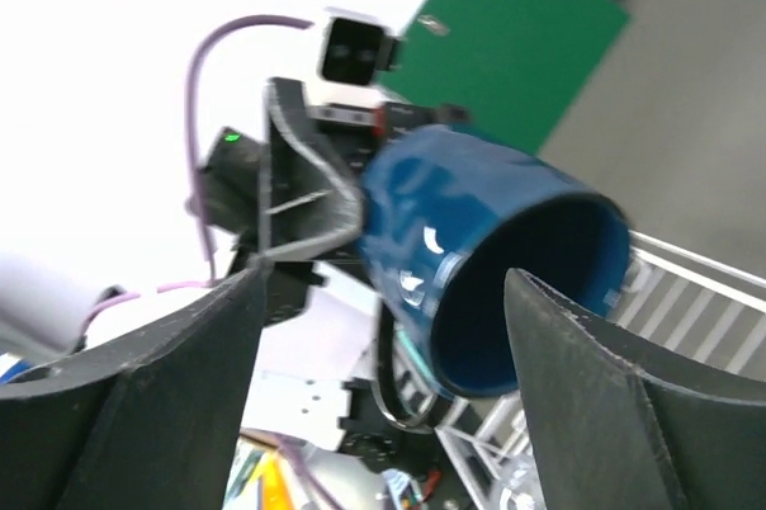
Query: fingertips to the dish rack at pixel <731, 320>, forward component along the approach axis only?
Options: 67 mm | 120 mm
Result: 120 mm
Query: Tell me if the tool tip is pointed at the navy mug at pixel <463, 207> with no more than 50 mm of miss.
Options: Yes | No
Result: Yes
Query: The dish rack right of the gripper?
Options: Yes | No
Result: Yes
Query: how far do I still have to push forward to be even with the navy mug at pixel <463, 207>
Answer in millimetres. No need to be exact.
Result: 24 mm
